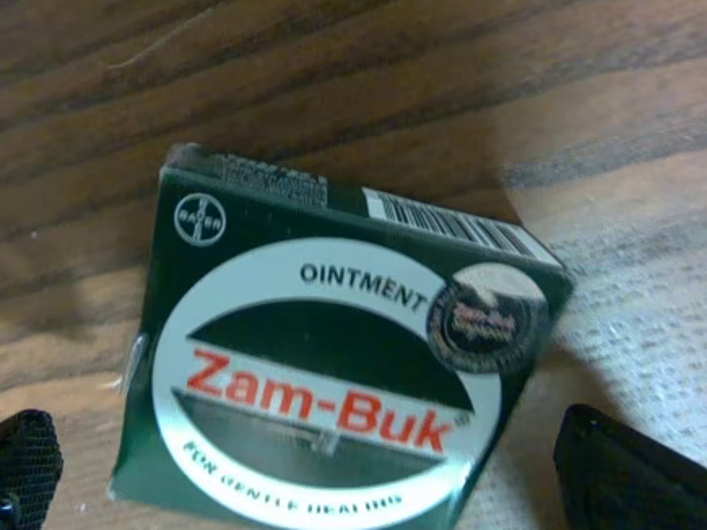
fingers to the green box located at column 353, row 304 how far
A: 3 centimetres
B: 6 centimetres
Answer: A
